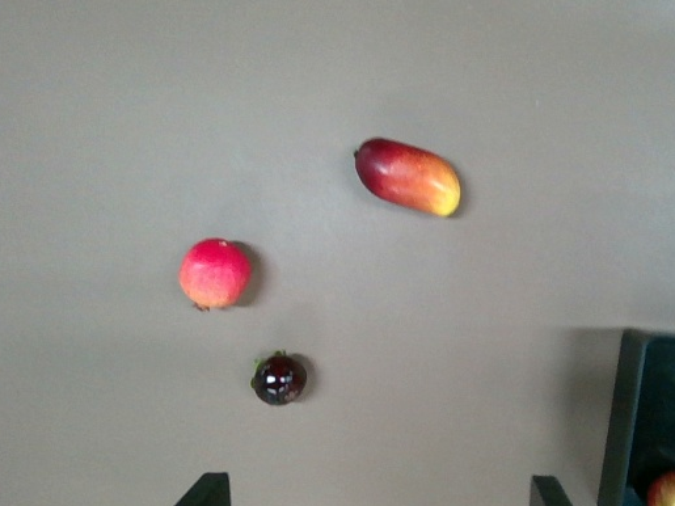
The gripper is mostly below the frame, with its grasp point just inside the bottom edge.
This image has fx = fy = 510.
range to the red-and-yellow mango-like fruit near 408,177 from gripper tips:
16 in
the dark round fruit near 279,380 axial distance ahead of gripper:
16 in
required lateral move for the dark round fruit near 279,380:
left
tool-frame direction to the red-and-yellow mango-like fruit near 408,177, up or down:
up
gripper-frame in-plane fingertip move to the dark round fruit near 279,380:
left by 6 in, then down by 2 in
